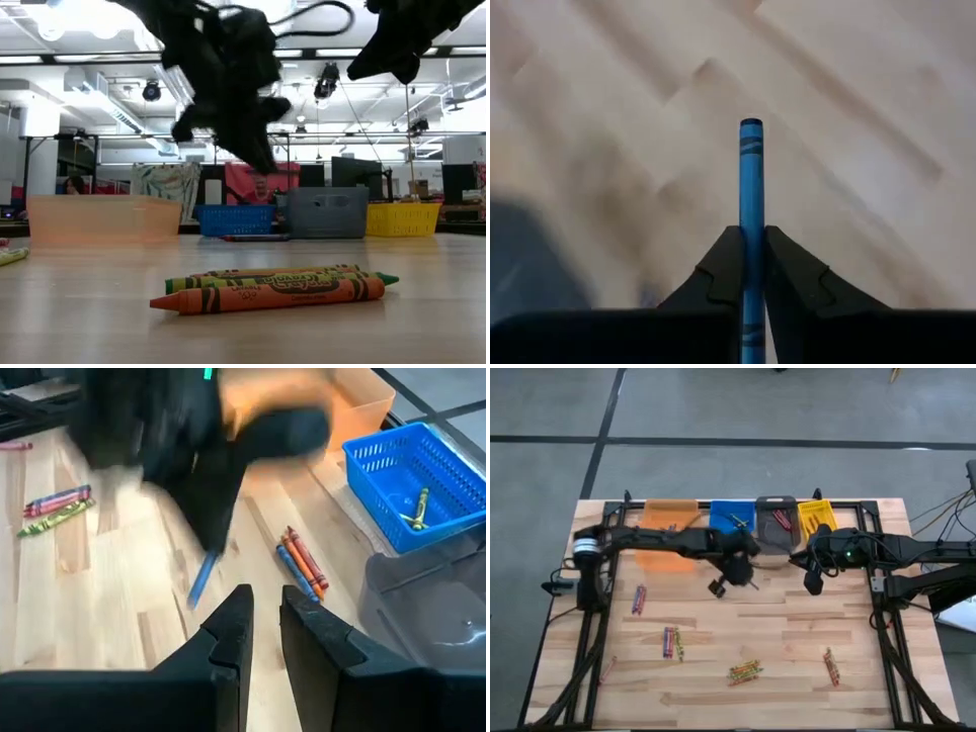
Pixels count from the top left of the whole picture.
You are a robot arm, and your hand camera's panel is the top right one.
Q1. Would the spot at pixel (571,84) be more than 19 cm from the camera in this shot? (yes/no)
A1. Yes

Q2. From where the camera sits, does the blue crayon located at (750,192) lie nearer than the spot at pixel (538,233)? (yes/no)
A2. Yes

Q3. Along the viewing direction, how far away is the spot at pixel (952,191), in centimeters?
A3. Around 17.9 cm

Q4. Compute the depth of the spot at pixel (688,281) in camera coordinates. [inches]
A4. Around 2.7 in

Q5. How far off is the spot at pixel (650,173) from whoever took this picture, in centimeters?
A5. Around 23.0 cm

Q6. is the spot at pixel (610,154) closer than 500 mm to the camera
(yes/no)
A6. Yes

